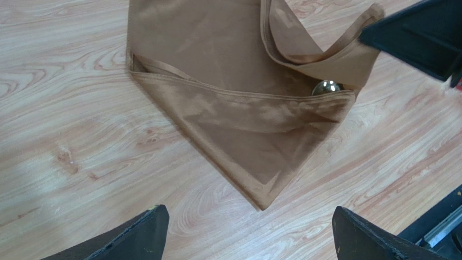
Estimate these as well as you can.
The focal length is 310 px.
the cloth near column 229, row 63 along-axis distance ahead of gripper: 11.5 inches
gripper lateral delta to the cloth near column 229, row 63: Left by 1.2 inches
